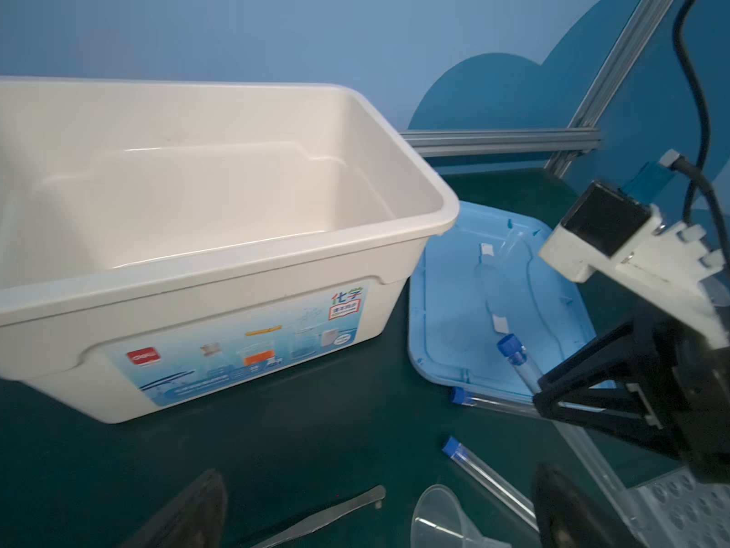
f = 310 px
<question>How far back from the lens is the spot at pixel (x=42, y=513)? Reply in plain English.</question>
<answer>Close to 21.2 cm.</answer>
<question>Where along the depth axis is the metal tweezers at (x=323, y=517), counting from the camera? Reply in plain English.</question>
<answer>That's 23.1 cm.</answer>
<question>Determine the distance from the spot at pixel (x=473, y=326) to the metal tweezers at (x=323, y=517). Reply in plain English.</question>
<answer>I get 25.1 cm.</answer>
